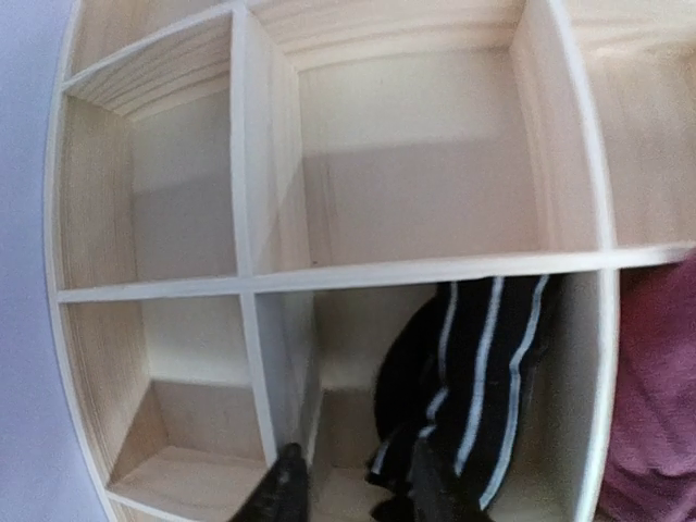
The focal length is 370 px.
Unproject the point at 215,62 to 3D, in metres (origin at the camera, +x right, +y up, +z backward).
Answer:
(-0.052, 0.077, -0.112)

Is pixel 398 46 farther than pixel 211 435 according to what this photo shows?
No

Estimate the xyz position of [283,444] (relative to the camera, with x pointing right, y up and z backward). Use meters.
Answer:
(-0.021, -0.048, -0.094)

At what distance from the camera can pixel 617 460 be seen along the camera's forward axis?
0.076m

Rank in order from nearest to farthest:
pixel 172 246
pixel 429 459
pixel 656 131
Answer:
pixel 429 459 → pixel 656 131 → pixel 172 246

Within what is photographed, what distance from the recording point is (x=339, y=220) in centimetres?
12.9

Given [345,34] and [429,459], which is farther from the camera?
[345,34]

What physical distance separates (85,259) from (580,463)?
0.185 meters

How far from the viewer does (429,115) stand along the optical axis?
12.0 cm

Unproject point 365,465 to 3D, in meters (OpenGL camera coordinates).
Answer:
(0.003, -0.078, -0.133)

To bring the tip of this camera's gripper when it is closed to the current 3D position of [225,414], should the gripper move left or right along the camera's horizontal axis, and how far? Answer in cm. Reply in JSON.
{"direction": "left", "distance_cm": 5.9}

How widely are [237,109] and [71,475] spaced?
152 mm

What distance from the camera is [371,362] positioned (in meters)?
0.130

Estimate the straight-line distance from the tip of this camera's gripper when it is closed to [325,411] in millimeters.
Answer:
42

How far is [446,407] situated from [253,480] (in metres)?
0.092

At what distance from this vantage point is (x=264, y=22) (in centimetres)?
9.3

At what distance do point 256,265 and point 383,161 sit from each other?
0.062 meters

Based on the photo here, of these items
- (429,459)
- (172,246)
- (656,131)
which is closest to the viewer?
(429,459)

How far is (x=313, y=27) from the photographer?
0.100m

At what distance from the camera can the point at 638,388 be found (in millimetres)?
74

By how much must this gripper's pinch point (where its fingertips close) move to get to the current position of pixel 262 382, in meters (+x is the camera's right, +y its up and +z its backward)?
(-0.025, 0.024, 0.005)

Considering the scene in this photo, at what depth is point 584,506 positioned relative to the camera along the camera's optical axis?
0.245 ft

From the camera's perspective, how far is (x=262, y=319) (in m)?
0.090

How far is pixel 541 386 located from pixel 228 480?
0.420 feet

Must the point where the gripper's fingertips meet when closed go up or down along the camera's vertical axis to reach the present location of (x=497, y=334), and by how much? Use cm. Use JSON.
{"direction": "up", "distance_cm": 3.7}

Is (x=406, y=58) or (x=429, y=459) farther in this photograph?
(x=406, y=58)

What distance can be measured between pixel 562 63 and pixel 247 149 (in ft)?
0.278
